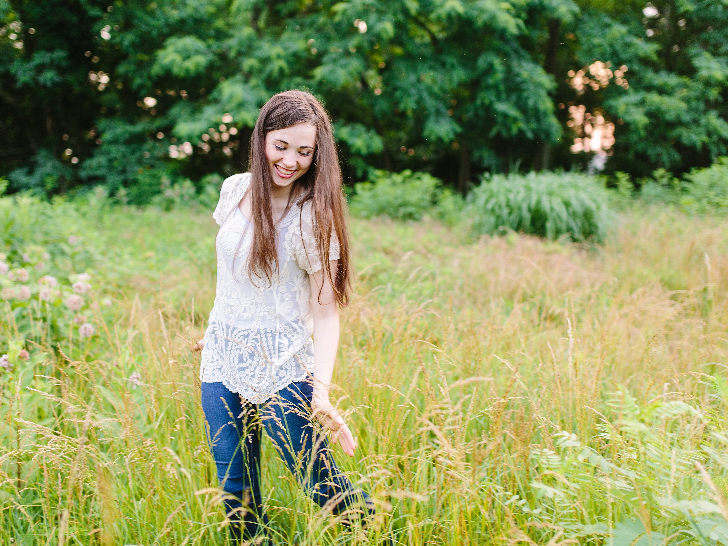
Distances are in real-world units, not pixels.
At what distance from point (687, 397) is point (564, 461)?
23.9 inches

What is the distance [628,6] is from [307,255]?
44.6 ft

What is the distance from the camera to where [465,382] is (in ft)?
4.11

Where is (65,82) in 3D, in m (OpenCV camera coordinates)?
(-6.70, -4.30, 11.25)

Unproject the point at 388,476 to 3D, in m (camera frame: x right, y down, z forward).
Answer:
(0.07, 0.60, 1.43)

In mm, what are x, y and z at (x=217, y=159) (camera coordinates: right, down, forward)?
(-3892, -3014, 13145)

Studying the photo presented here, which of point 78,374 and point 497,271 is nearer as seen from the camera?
point 78,374

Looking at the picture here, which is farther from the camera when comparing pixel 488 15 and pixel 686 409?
pixel 488 15

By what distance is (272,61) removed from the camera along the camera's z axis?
9840 mm

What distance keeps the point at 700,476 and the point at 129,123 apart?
12.8 metres

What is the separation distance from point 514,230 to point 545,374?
14.3 feet

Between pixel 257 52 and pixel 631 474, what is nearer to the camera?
pixel 631 474

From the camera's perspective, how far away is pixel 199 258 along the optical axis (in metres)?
4.80

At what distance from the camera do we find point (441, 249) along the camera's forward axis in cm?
531

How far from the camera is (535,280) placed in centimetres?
396

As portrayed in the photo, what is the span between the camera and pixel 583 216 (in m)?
5.98

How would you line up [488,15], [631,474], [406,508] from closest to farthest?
[631,474] → [406,508] → [488,15]

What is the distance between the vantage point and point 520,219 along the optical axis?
243 inches

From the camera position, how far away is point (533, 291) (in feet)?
13.0

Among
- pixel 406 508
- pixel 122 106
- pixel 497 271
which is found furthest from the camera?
pixel 122 106

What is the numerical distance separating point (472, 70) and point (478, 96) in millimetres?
556

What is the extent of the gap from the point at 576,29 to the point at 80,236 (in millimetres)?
10387

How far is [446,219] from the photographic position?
7.44 meters
